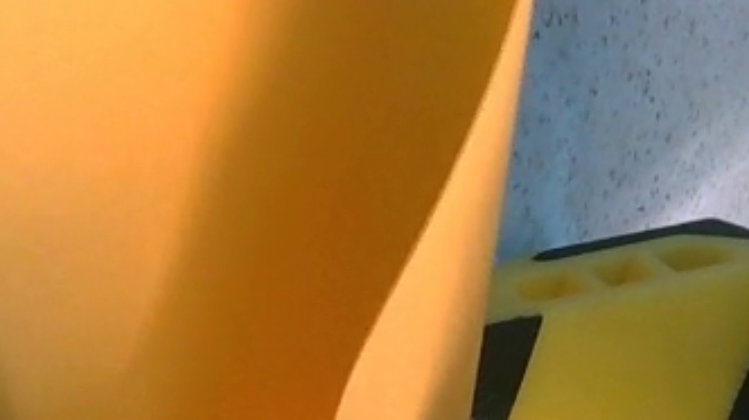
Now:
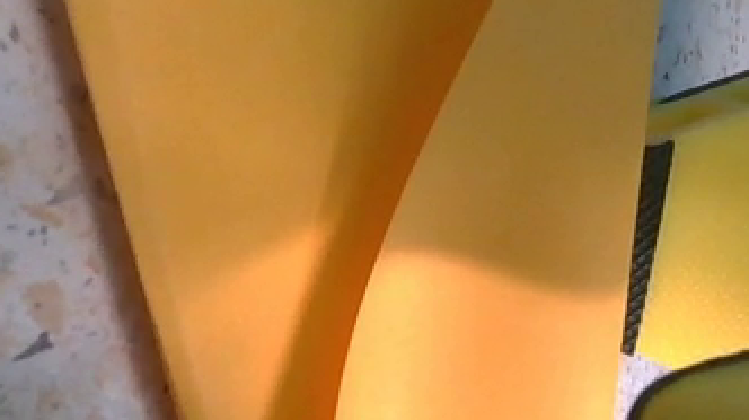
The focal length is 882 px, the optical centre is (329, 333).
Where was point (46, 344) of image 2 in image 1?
out of view
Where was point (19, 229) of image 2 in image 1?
out of view
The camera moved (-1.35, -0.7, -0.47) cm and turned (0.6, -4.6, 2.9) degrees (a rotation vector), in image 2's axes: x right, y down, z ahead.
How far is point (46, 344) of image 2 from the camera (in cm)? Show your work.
Same point in image 1: out of view, so can't triangulate
Depth by eye ~ 6.6 cm
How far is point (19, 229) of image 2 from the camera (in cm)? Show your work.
Same point in image 1: out of view, so can't triangulate
Depth by eye ~ 6.3 cm
